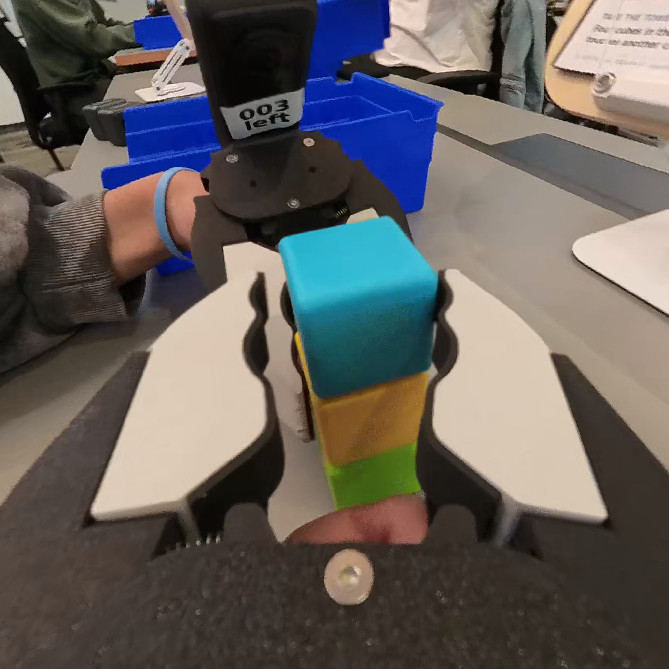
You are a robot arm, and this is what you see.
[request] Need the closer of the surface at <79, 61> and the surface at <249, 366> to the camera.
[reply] The surface at <249, 366> is in front.
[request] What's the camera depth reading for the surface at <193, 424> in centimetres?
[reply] It's 7.6 centimetres away.
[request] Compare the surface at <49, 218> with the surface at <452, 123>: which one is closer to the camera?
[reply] The surface at <49, 218>, I think.
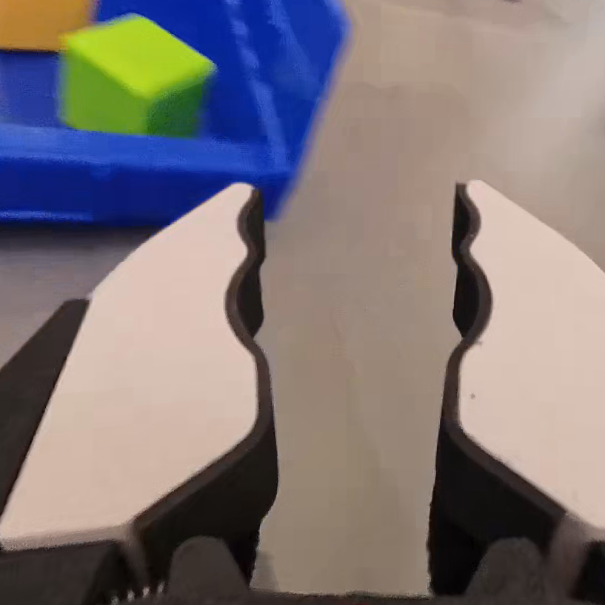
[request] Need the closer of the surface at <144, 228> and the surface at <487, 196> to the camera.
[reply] The surface at <487, 196> is in front.
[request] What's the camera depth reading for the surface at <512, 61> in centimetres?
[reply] It's 44.4 centimetres away.
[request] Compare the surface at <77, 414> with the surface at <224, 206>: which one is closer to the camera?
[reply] The surface at <77, 414>, I think.
